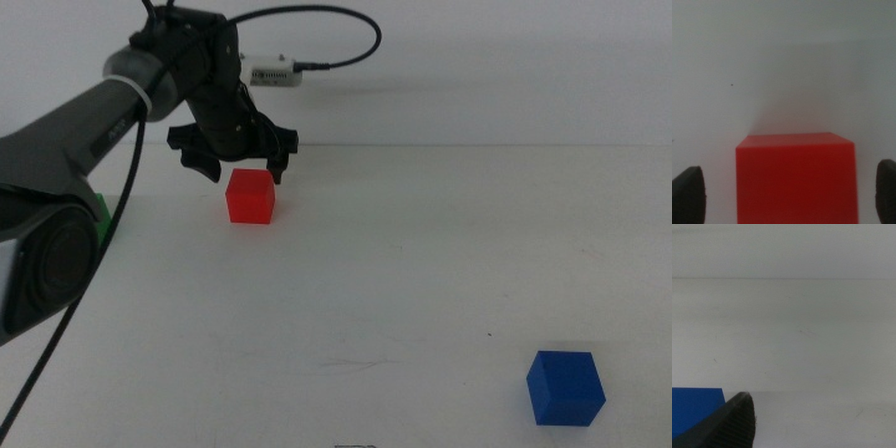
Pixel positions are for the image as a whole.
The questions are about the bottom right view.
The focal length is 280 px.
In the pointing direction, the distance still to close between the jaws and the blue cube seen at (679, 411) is 0.10 m.
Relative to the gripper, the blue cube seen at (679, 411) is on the left.
